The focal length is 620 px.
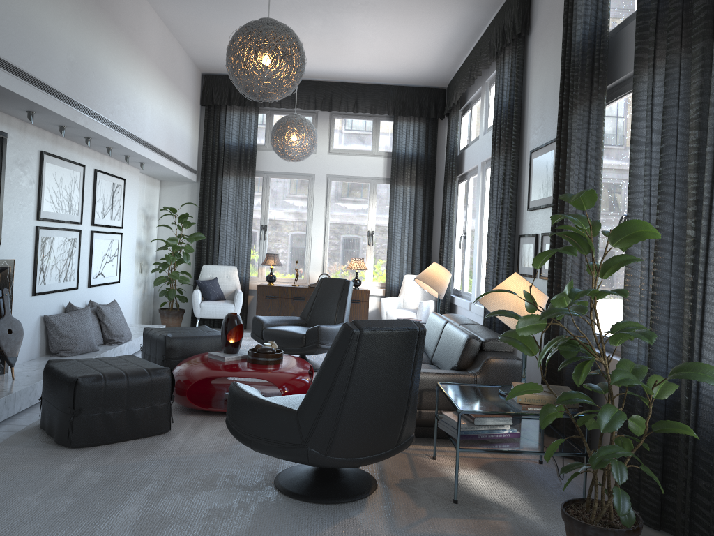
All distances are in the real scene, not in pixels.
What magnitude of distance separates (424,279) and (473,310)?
1025mm

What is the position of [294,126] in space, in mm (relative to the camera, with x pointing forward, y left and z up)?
(6463, 653, 1218)

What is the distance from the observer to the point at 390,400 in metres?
2.53

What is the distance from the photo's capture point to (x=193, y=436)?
3.47 meters

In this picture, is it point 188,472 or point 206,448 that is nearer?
point 188,472

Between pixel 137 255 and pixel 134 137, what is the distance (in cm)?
218

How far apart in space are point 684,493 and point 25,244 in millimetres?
4323

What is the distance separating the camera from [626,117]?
3.36 metres

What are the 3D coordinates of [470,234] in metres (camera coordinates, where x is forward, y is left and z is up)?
(7.10, -1.30, 0.10)

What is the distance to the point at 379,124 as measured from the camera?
824 centimetres

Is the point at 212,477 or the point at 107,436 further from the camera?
the point at 107,436

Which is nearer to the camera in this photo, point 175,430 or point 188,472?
point 188,472

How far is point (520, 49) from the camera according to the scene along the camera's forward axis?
16.5ft

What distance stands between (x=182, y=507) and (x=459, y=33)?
5.13 meters

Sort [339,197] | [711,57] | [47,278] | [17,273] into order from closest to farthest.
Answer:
[711,57] → [17,273] → [47,278] → [339,197]

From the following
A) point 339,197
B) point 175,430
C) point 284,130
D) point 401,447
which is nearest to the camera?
point 401,447

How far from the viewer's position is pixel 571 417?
2.22m

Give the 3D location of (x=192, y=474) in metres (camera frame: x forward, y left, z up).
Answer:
(2.89, 0.77, -1.08)

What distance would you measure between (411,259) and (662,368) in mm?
5591

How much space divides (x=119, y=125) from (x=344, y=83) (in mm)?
3599

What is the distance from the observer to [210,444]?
10.9ft

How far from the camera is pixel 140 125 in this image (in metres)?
5.71

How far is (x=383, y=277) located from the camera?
27.1 ft
